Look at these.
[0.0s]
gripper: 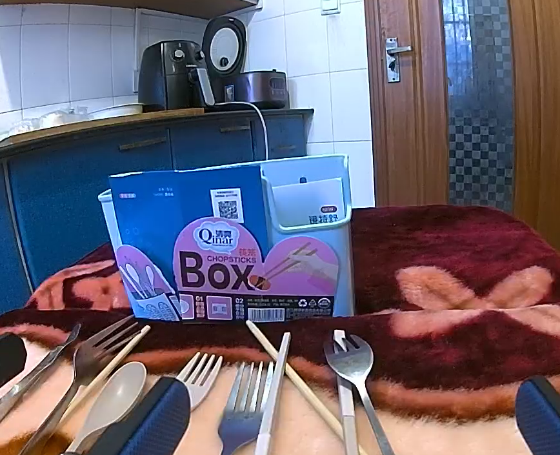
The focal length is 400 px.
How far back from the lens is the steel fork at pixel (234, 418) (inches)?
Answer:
7.1
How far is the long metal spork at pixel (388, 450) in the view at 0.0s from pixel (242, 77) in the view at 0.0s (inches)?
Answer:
59.6
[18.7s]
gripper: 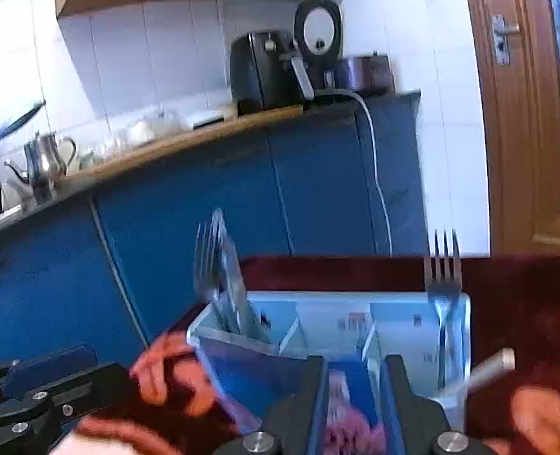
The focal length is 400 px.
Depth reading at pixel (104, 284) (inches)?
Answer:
28.9
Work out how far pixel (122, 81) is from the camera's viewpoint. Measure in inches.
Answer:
47.0
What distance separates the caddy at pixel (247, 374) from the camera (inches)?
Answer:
9.4
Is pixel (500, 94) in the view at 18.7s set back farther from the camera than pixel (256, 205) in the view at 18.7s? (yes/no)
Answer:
yes
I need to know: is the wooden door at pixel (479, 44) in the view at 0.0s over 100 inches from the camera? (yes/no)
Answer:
no
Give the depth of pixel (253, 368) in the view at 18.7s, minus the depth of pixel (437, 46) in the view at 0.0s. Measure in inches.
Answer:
-41.5
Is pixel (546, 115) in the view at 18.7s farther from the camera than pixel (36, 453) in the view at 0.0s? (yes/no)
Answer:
yes
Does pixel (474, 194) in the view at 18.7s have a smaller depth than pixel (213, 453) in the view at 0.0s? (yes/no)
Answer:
no
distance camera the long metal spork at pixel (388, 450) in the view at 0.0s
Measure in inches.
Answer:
5.5
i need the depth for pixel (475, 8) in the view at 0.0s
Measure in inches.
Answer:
46.3
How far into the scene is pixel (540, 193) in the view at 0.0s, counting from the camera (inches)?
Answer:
48.4
